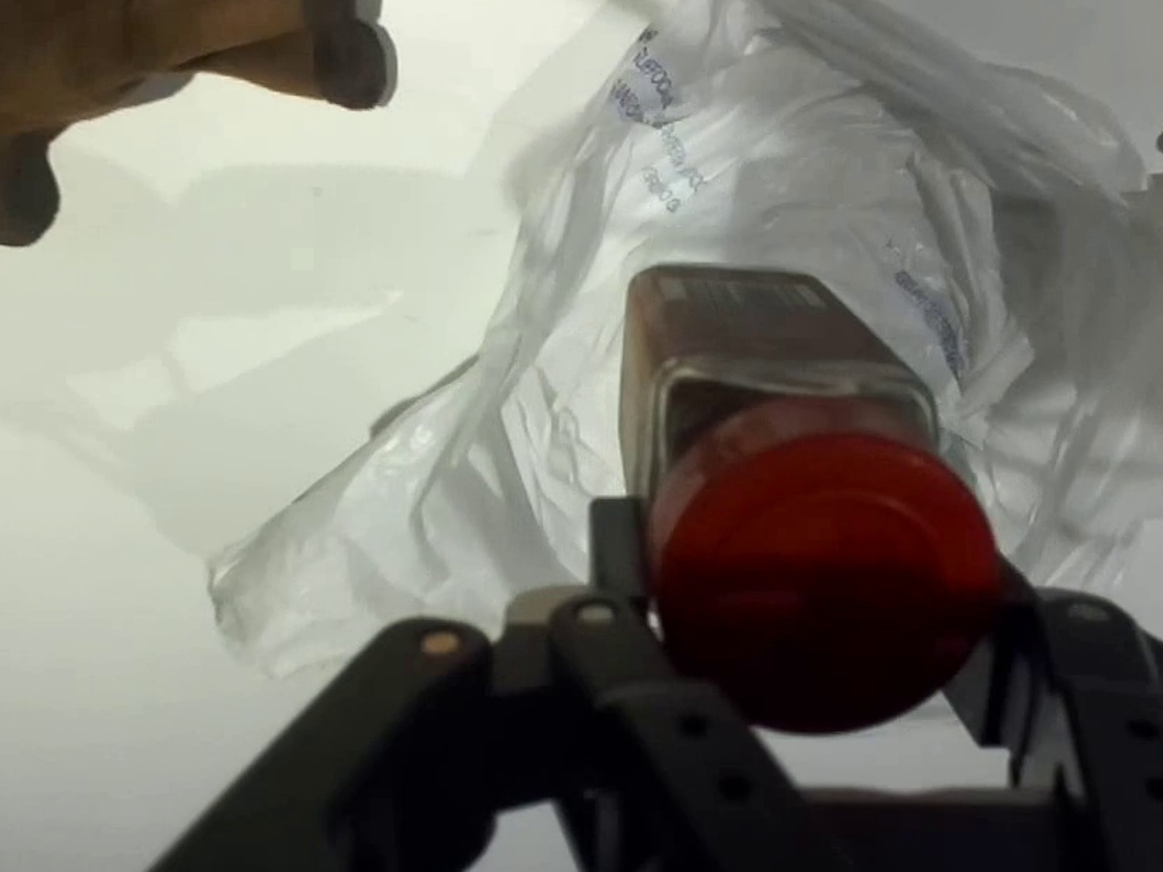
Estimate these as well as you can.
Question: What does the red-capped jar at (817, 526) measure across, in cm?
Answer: 3.7

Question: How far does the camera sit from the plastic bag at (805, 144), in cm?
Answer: 38.1

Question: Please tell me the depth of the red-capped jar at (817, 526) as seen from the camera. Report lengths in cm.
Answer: 12.7

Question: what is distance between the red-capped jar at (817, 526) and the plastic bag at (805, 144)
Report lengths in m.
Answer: 0.284

